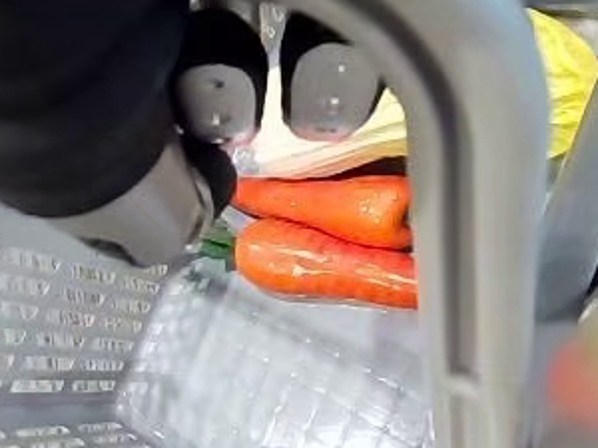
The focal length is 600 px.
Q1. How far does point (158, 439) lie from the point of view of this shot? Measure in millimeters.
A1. 416

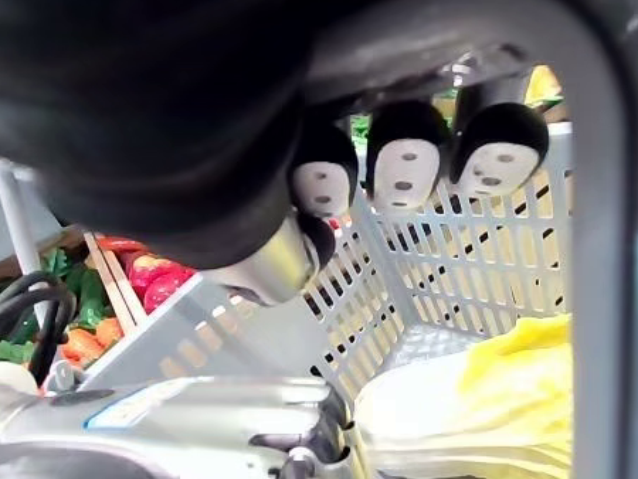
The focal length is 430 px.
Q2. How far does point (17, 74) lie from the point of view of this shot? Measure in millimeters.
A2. 47

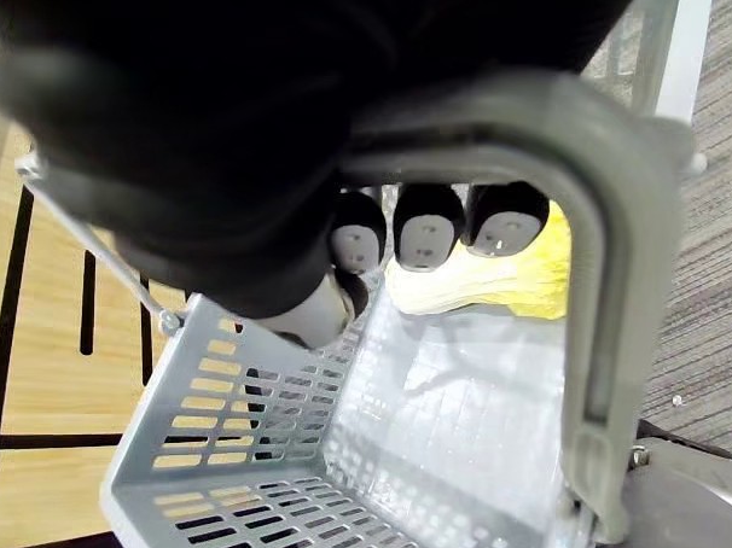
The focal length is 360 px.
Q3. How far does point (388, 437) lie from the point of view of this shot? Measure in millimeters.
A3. 333

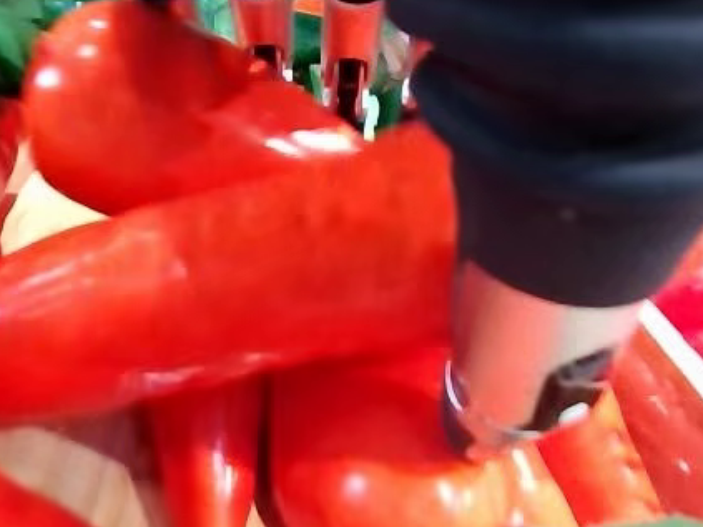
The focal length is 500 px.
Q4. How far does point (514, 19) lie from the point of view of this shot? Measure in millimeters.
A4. 51

